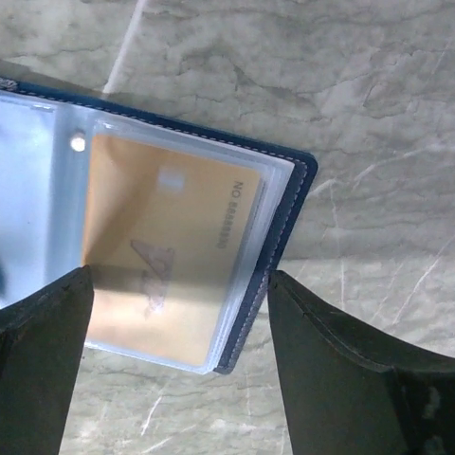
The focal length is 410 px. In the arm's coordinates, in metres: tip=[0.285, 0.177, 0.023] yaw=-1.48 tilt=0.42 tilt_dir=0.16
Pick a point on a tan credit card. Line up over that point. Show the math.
Tan credit card: pixel (171, 198)
Spot straight below the gripper: (179, 271)
Gap right in the image ~ -0.002 m
Gap up in the image ~ 0.029 m
Image right, in the arm's axes = (cos(yaw), sin(yaw)) = (cos(-1.48), sin(-1.48)) = (0.091, -0.996)
Image up, in the arm's axes = (-sin(yaw), cos(yaw)) = (0.996, 0.091)
Move = gap right * image right + gap up * image up = -0.002 * (0.091, -0.996) + 0.029 * (0.996, 0.091) = (0.029, 0.005) m
Target = tip + move = (0.285, 0.177) + (0.029, 0.005) = (0.314, 0.182) m
Length of the move = sqrt(0.029**2 + 0.005**2) = 0.029 m
Lined up to begin with (within 0.02 m)? 0.029 >= 0.02, so no
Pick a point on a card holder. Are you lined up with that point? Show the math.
Card holder: pixel (20, 180)
Spot straight below the gripper: (179, 271)
Gap right in the image ~ -0.053 m
Gap up in the image ~ 0.036 m
Image right, in the arm's axes = (cos(yaw), sin(yaw)) = (cos(-1.48), sin(-1.48)) = (0.091, -0.996)
Image up, in the arm's axes = (-sin(yaw), cos(yaw)) = (0.996, 0.091)
Move = gap right * image right + gap up * image up = -0.053 * (0.091, -0.996) + 0.036 * (0.996, 0.091) = (0.031, 0.056) m
Target = tip + move = (0.285, 0.177) + (0.031, 0.056) = (0.316, 0.233) m
Length of the move = sqrt(0.031**2 + 0.056**2) = 0.064 m
Lined up (within 0.02 m)? 0.064 >= 0.02, so no
